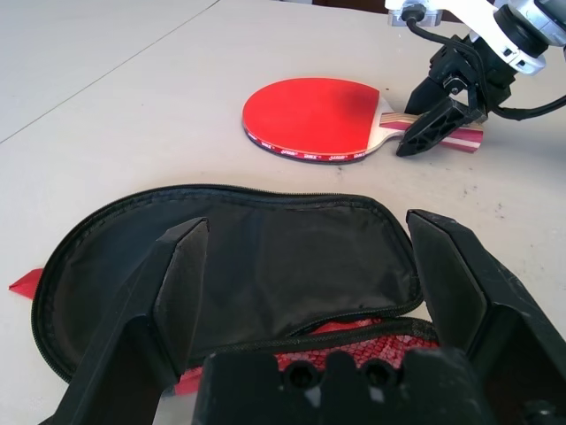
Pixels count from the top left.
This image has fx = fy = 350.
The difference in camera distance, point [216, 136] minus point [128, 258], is 12.3 centimetres.
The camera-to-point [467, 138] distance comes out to 38.0 centimetres.
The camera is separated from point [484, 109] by 34.8 centimetres.
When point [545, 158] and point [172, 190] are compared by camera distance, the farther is point [545, 158].
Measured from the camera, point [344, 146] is 37.3 centimetres away.
